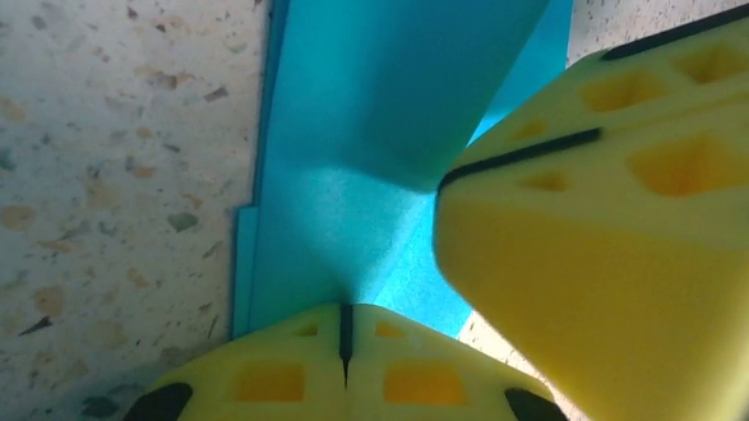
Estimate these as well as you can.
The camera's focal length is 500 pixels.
[request] How far should you strafe to line up with the folded paper at (405, 33)? [inches] Return JSON. Positive means right.
[reply] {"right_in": 0.3}
[request] how far forward must the claw go to be level with the folded paper at (405, 33)
[inches] Return JSON.
[reply] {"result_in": 0.4}
[request] From the gripper's perspective, how far above or below its aim is the folded paper at (405, 33)? [inches] Return JSON. Use signs: + is down.
[reply] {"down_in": -2.1}
